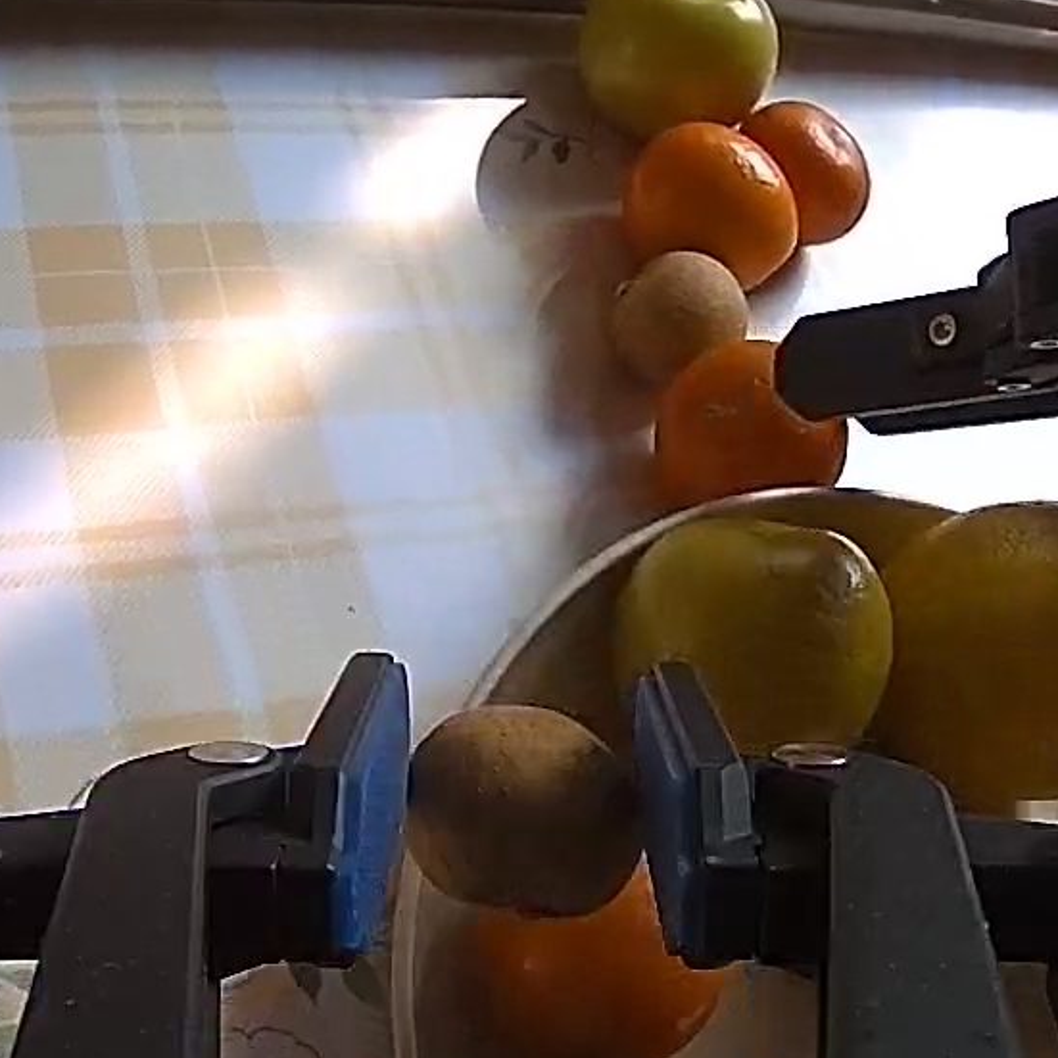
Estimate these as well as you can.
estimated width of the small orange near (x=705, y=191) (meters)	0.038
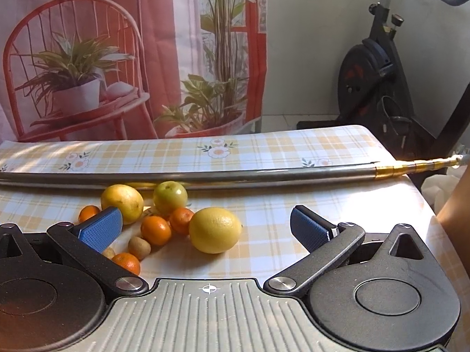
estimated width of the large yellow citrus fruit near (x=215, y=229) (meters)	0.059
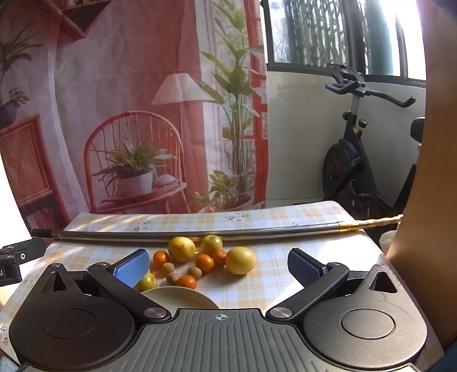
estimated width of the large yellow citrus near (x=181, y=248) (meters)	0.058
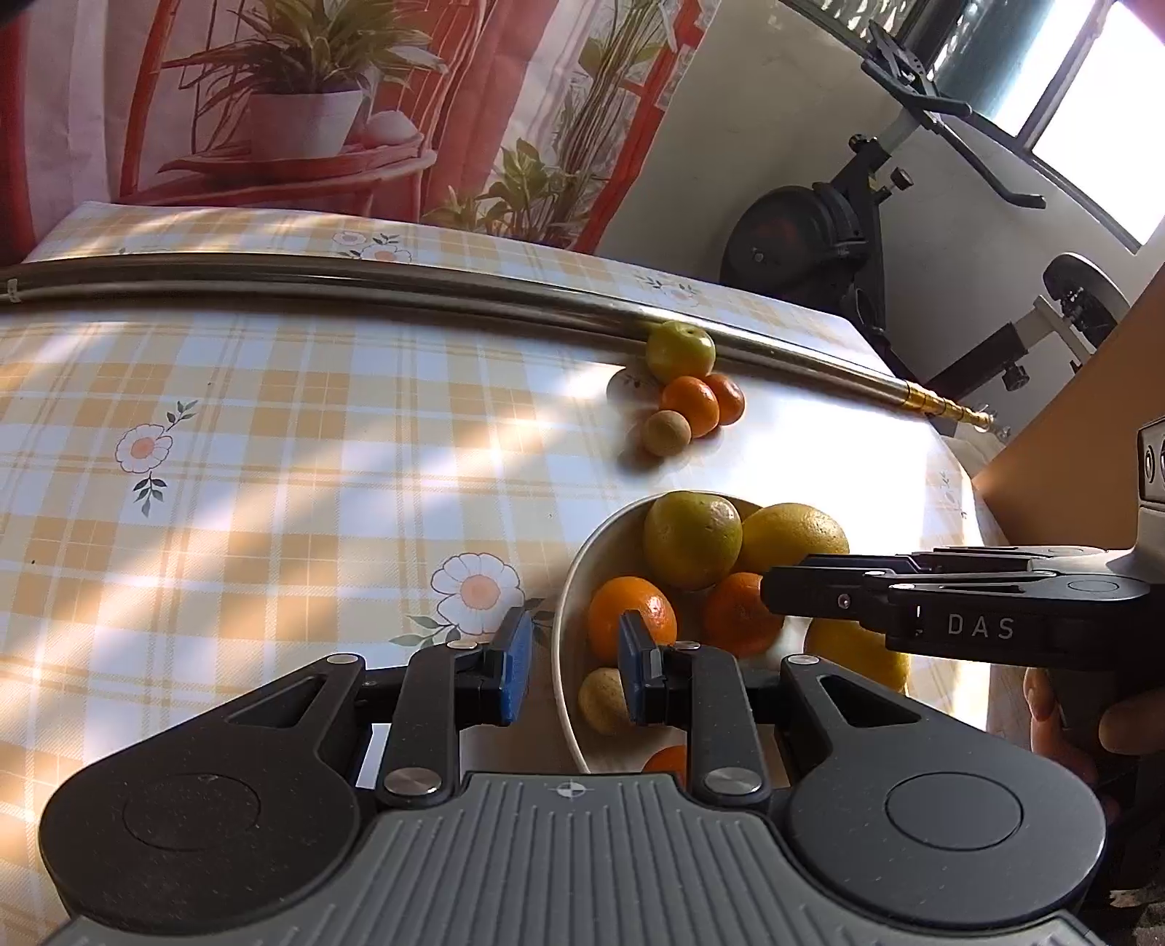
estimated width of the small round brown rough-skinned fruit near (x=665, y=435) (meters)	0.029
